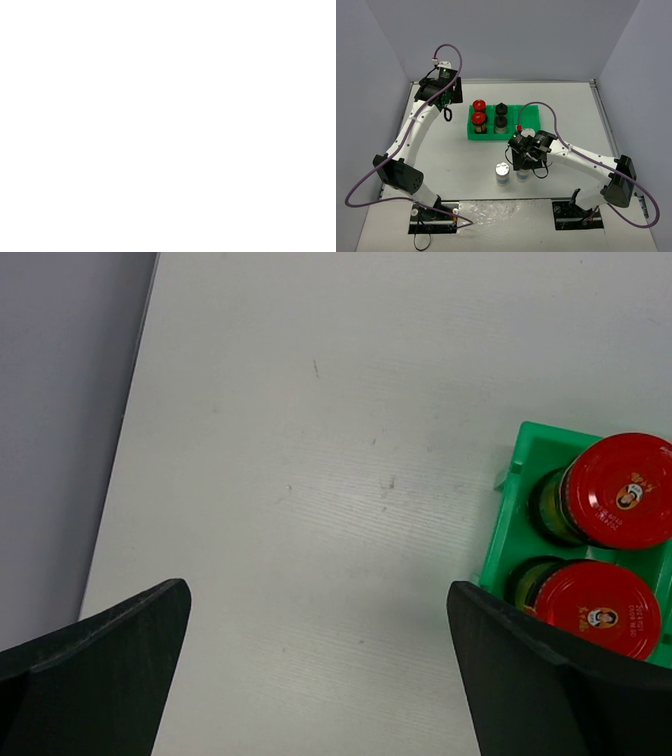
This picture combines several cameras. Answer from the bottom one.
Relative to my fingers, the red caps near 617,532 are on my right.
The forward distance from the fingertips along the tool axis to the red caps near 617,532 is 80 mm.
